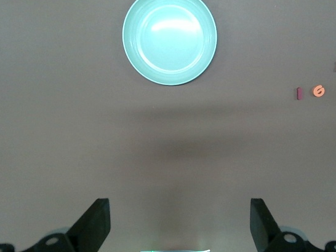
In tool terms, how much left/right and up/down until the tool tip points at the green plate at pixel <169, 35>?
Left: 4.7 cm, up: 19.9 cm
If we only count the gripper's forward direction, how far is the green plate at pixel <169, 35> from the fingertips?
36.9 cm
